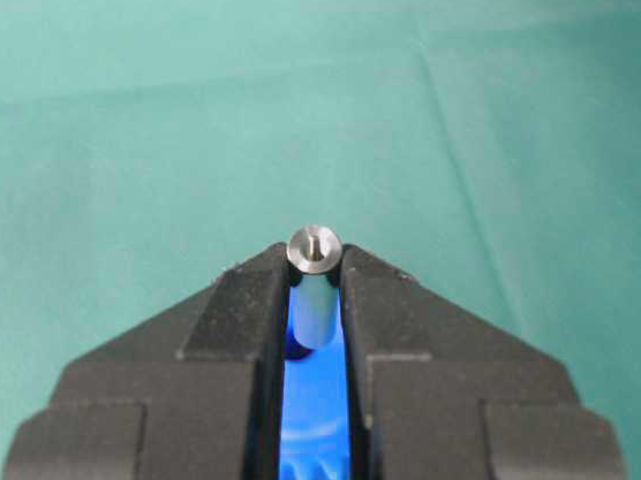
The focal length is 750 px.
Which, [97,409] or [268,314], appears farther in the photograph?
[268,314]

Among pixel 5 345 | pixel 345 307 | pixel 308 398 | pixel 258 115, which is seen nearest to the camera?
pixel 345 307

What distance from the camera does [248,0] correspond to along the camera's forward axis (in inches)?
15.05

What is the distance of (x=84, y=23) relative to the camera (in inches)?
14.78

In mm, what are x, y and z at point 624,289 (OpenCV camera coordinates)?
(118, 19, 291)

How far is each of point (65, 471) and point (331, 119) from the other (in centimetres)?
27.5

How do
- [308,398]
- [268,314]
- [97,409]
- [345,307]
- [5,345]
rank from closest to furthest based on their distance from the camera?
[97,409]
[268,314]
[345,307]
[308,398]
[5,345]

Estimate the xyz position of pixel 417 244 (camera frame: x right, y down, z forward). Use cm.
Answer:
(3.9, 0.2, 30.3)

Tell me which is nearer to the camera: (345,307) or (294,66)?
(345,307)

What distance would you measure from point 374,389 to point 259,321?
23mm

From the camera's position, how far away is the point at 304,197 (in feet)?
1.04

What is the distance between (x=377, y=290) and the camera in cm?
12.2

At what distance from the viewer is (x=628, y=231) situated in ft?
1.00

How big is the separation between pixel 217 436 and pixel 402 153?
259 millimetres

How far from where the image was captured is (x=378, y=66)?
0.36 m

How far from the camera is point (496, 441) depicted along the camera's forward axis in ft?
0.26

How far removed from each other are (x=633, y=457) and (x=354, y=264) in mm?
170

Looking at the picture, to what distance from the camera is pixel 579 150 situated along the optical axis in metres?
0.33

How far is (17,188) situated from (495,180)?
0.671ft

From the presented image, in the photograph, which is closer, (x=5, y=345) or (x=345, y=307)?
(x=345, y=307)

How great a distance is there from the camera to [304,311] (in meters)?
0.16

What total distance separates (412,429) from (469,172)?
0.822ft

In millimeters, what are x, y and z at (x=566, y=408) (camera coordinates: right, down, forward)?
(28, 19, 84)
